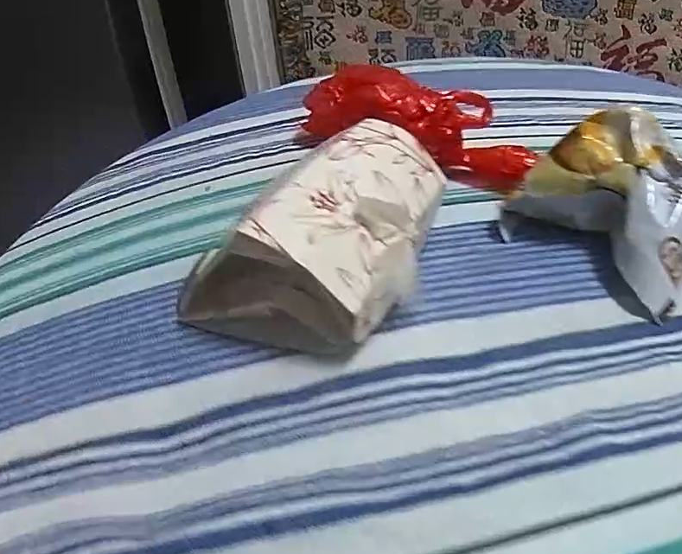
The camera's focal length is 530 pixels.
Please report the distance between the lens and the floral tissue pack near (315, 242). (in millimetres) roughly 142 millimetres
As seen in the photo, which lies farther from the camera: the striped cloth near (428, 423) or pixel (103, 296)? pixel (103, 296)
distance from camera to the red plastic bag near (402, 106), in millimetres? roughly 231 millimetres
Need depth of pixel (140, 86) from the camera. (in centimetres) roughly 71.7 centimetres
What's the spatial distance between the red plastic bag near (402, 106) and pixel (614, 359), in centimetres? roughly 14.4 centimetres
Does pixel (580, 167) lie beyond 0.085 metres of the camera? yes
